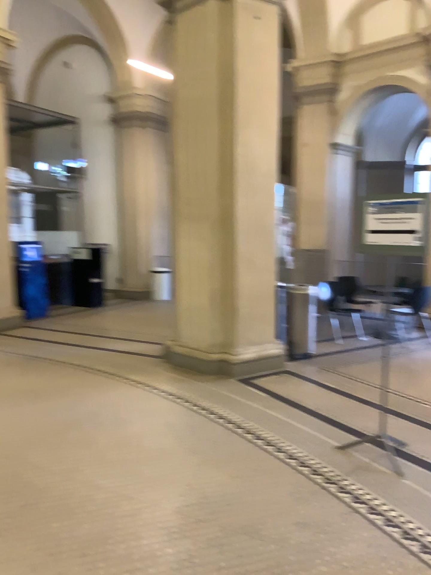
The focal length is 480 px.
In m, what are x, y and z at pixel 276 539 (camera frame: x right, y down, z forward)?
(0.32, 1.32, 2.46)

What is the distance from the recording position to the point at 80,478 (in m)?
3.04

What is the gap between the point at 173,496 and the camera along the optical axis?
284 centimetres

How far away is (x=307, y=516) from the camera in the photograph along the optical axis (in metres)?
2.65

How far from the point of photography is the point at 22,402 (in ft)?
14.3

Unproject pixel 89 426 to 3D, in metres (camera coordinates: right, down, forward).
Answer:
(-1.00, 1.16, 3.84)

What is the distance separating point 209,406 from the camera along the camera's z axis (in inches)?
169

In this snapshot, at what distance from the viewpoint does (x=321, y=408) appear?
4219 millimetres

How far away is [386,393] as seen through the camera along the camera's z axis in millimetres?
4582

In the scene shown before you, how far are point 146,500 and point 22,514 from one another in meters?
0.68

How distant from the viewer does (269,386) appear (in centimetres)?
484

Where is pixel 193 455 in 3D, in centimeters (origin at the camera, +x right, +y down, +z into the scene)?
(-15, 121, 334)

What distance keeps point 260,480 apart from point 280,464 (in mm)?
254

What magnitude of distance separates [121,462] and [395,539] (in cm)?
174

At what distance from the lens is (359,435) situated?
3.68m
